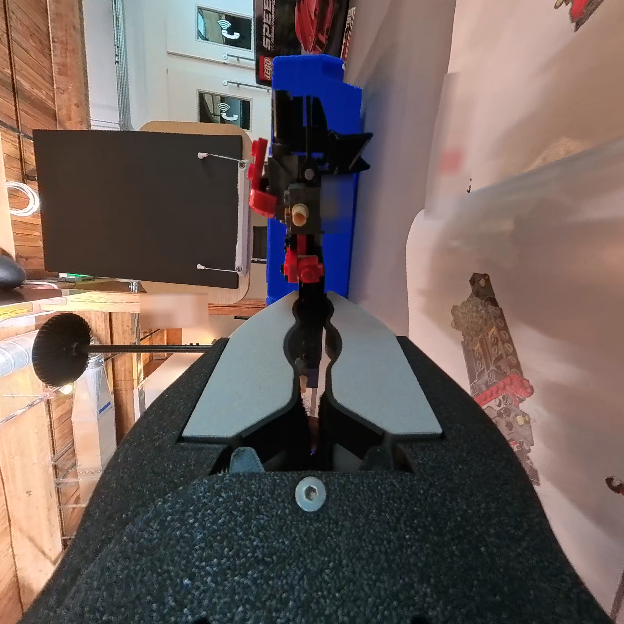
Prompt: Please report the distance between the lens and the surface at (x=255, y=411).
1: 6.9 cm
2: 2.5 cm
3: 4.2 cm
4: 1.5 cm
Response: 1: 6.9 cm

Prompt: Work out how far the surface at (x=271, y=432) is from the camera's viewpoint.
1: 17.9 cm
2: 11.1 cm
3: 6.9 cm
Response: 3: 6.9 cm

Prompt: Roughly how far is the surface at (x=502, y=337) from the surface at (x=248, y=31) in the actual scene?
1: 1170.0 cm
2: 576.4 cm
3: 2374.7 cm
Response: 2: 576.4 cm

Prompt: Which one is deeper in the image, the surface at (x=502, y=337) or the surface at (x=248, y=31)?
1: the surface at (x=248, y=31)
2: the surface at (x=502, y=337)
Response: 1: the surface at (x=248, y=31)

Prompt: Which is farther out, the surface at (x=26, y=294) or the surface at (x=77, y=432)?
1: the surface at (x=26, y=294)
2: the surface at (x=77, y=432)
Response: 2: the surface at (x=77, y=432)

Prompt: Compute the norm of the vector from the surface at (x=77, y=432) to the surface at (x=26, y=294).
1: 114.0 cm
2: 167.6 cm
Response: 2: 167.6 cm

